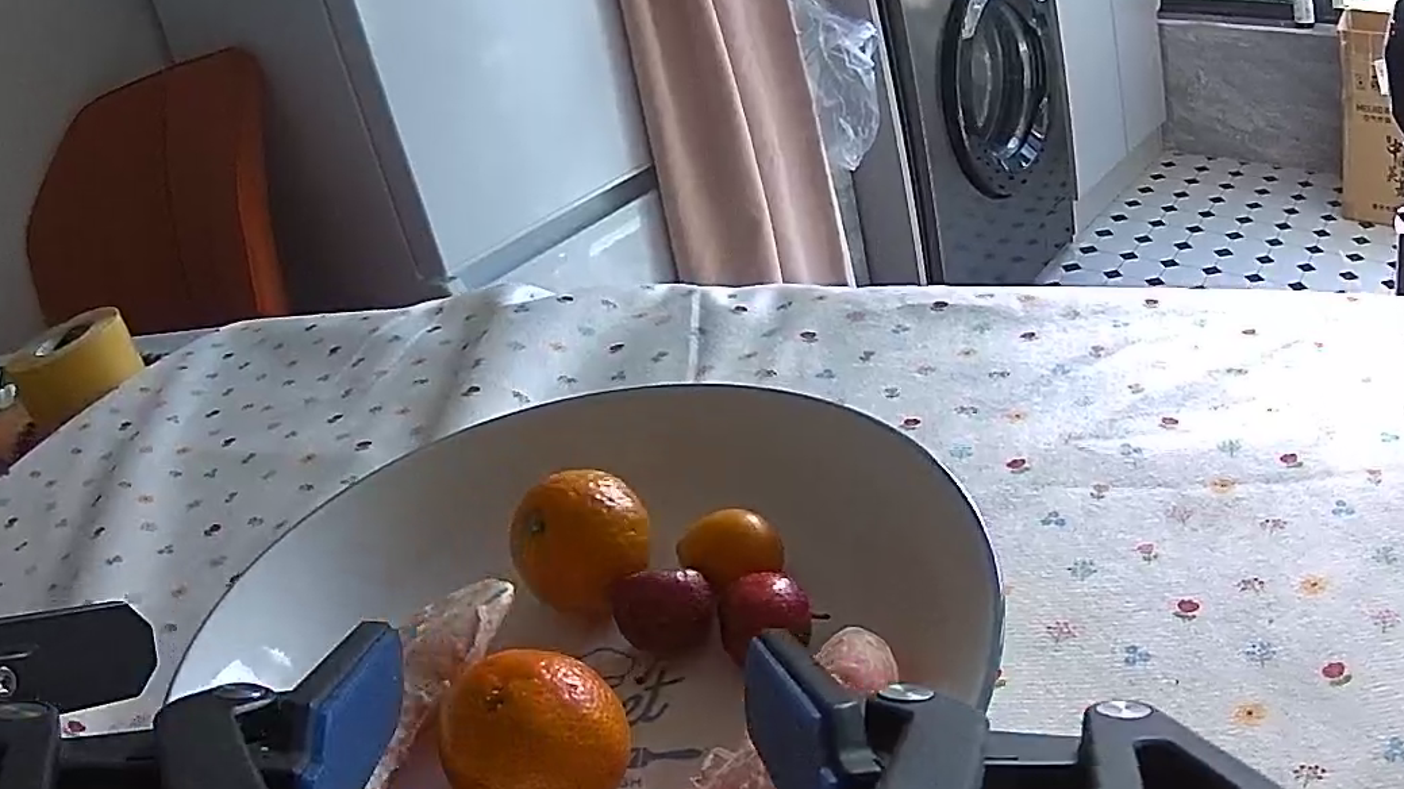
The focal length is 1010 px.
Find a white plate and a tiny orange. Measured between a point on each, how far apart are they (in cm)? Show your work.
White plate: pixel (888, 546), depth ≈ 23.8 cm
Tiny orange: pixel (730, 546), depth ≈ 25.7 cm
Offset in the image plane ≈ 3.7 cm
Depth offset = 25.7 − 23.8 = 1.9 cm
Straight-line distance = √(offset in the image plane² + depth offset²) = √(3.7² + 1.9²) = 4.2 cm
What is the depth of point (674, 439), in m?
0.301
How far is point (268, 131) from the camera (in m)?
1.150
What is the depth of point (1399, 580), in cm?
19.1
